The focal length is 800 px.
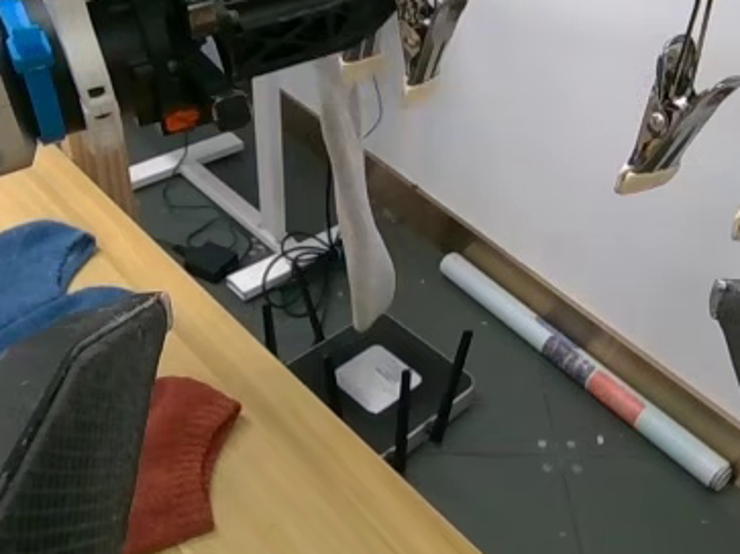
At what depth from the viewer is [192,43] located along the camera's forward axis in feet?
0.81

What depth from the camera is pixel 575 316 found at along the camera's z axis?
1.26 metres

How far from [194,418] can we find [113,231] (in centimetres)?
19.2

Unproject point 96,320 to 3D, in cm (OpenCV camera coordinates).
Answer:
(-3.0, 0.5, 8.7)

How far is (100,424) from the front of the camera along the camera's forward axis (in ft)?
0.27

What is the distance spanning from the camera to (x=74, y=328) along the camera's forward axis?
3.32 inches

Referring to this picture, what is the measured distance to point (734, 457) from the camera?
3.692 ft

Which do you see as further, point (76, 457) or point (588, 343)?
point (588, 343)

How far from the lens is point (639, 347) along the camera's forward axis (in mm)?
1170

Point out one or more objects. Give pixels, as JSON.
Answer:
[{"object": "sixth grey sock", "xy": [361, 218]}]

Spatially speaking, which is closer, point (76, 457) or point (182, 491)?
point (76, 457)

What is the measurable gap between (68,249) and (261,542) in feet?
0.78

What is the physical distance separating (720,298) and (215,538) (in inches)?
12.93

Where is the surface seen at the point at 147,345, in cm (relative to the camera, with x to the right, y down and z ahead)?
(-2.7, 0.8, 9.7)

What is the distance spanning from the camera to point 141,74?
0.808 ft

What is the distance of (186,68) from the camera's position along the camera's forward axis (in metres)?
0.25

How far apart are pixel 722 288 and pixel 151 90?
197 millimetres
